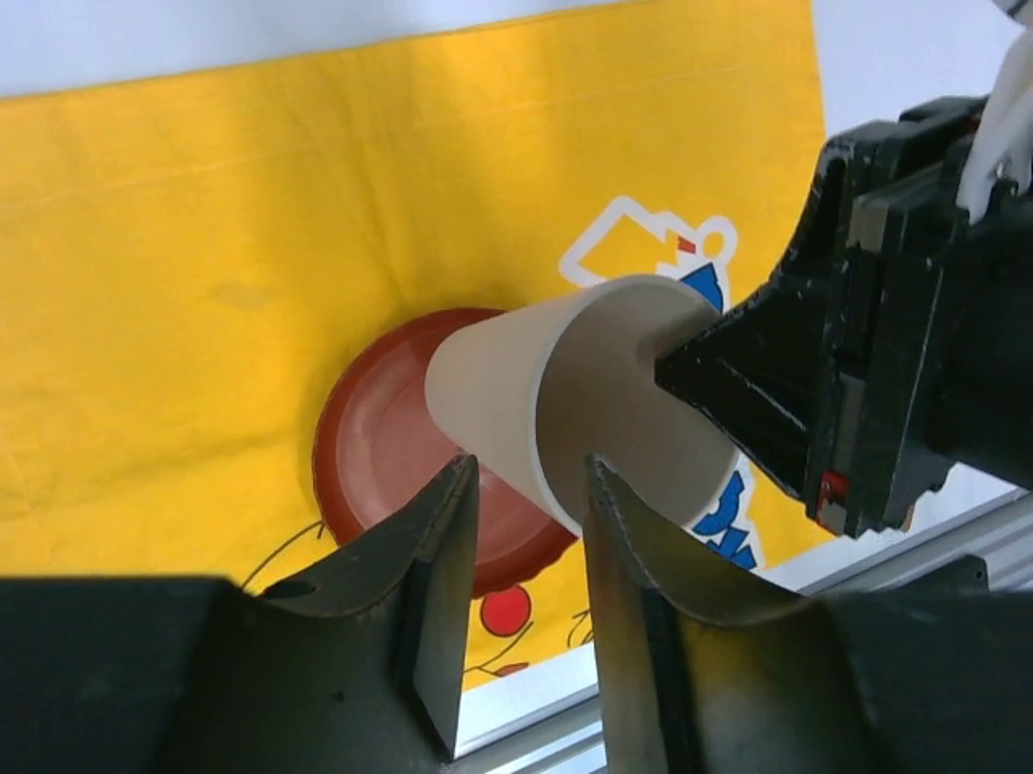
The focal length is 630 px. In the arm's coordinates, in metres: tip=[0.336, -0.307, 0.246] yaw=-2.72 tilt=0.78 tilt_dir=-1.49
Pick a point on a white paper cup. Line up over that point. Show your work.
White paper cup: at (539, 358)
Going straight down, the gripper lands at: (410, 367)
Offset right in the picture ≈ 0.013 m
Offset up in the picture ≈ 0.022 m
Picture right, in the arm's axes = (cos(yaw), sin(yaw)) = (cos(-2.72), sin(-2.72)) = (-0.912, -0.409)
Picture up, in the arm's axes = (-sin(yaw), cos(yaw)) = (0.409, -0.912)
Move = offset right * picture right + offset up * picture up = 0.013 * (-0.912, -0.409) + 0.022 * (0.409, -0.912) = (-0.003, -0.025) m
Target = tip + move = (0.336, -0.307) + (-0.003, -0.025) = (0.333, -0.332) m
Length of the move = sqrt((-0.003)^2 + (-0.025)^2) = 0.025 m
Lined up to begin with (within 0.02 m)? 0.025 >= 0.02, so no
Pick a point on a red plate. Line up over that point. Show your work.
Red plate: at (381, 447)
Going straight down, the gripper lands at: (410, 367)
Offset right in the picture ≈ -0.018 m
Offset up in the picture ≈ -0.047 m
Picture right, in the arm's axes = (cos(yaw), sin(yaw)) = (cos(-2.72), sin(-2.72)) = (-0.912, -0.409)
Picture up, in the arm's axes = (-sin(yaw), cos(yaw)) = (0.409, -0.912)
Move = offset right * picture right + offset up * picture up = -0.018 * (-0.912, -0.409) + (-0.047) * (0.409, -0.912) = (-0.003, 0.050) m
Target = tip + move = (0.336, -0.307) + (-0.003, 0.050) = (0.333, -0.257) m
Length of the move = sqrt((-0.003)^2 + 0.050^2) = 0.050 m
Lined up to begin with (within 0.02 m)? 0.050 >= 0.02, so no
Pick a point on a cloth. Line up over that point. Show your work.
Cloth: at (217, 233)
Going straight down, the gripper lands at: (410, 367)
Offset right in the picture ≈ -0.097 m
Offset up in the picture ≈ 0.073 m
Picture right, in the arm's axes = (cos(yaw), sin(yaw)) = (cos(-2.72), sin(-2.72)) = (-0.912, -0.409)
Picture up, in the arm's axes = (-sin(yaw), cos(yaw)) = (0.409, -0.912)
Move = offset right * picture right + offset up * picture up = -0.097 * (-0.912, -0.409) + 0.073 * (0.409, -0.912) = (0.118, -0.027) m
Target = tip + move = (0.336, -0.307) + (0.118, -0.027) = (0.454, -0.334) m
Length of the move = sqrt(0.118^2 + (-0.027)^2) = 0.121 m
Lined up to begin with (within 0.02 m)? 0.121 >= 0.02, so no
